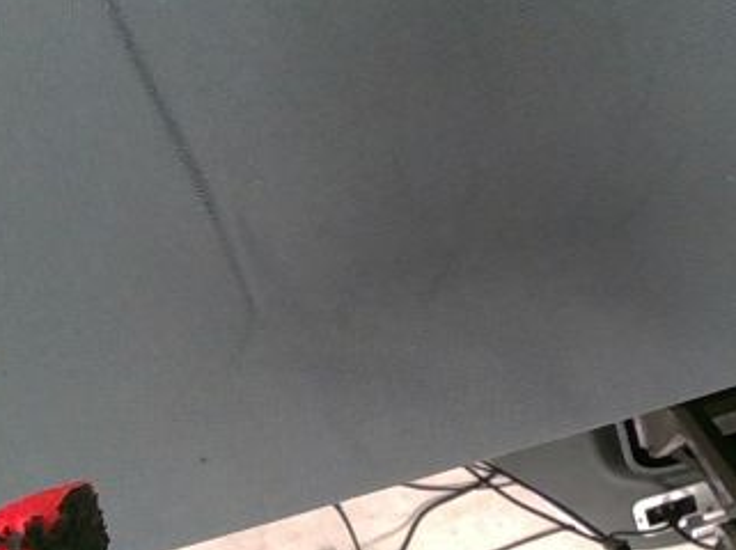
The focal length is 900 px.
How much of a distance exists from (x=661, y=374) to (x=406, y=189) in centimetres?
9.7

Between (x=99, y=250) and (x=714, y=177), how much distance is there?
16.1cm

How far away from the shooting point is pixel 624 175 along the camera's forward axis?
0.757ft

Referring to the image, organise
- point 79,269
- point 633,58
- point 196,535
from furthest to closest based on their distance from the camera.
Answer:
1. point 196,535
2. point 79,269
3. point 633,58

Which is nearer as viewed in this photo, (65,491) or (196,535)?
(65,491)

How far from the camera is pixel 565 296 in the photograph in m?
0.247

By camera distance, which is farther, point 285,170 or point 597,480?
point 597,480

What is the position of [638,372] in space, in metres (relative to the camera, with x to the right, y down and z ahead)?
(0.080, 0.029, 0.259)

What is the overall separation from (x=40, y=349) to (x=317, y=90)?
10.5 cm

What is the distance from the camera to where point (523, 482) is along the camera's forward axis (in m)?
0.951

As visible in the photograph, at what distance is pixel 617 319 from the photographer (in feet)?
0.822

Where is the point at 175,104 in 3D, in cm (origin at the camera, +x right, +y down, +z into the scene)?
(-4.5, -4.0, 22.1)

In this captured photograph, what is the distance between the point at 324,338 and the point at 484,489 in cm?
125.1

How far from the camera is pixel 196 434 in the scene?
0.265 meters

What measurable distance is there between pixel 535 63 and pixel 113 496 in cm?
17.6

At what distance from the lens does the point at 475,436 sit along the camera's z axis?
10.56 inches

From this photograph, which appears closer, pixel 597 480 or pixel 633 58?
pixel 633 58

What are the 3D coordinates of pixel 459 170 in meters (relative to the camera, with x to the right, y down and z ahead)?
(0.024, -0.027, 0.230)

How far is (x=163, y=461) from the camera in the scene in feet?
0.883

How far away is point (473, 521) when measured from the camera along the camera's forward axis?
1.472m

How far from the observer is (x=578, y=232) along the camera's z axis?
238mm

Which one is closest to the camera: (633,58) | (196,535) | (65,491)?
(65,491)

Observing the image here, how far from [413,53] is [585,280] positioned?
0.078 metres
